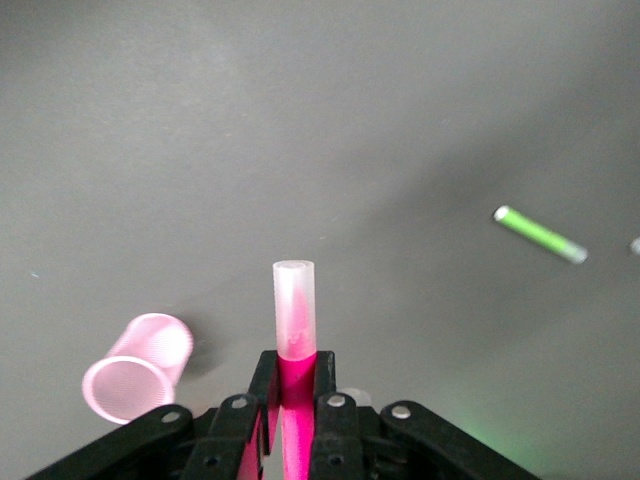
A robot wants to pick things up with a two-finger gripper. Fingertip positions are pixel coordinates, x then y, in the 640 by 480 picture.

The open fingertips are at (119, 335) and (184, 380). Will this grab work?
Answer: Yes

